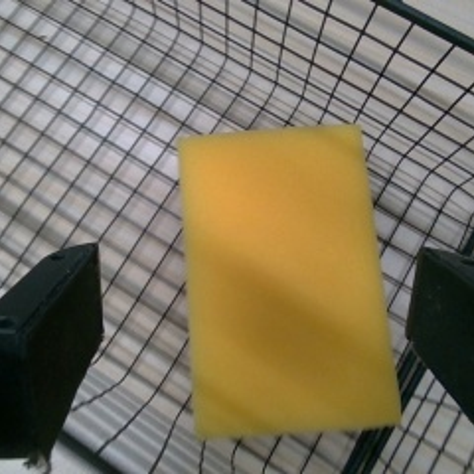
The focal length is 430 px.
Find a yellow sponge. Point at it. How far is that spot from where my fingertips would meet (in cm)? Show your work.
Where the fingertips would meet: at (246, 261), depth ≈ 11.2 cm
Yellow sponge: at (285, 275), depth ≈ 15.0 cm
Forward = object depth − fingertip depth = 15.0 − 11.2 = 3.8 cm
Right of the fingertips ≈ 1.7 cm
Down from the fingertips ≈ 0.7 cm
Straight-line distance = √(forward² + right² + down²) = √(3.8² + 1.7² + 0.7²) = 4.2 cm
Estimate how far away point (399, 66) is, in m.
0.202
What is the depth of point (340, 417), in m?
0.140
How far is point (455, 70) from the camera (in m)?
0.203
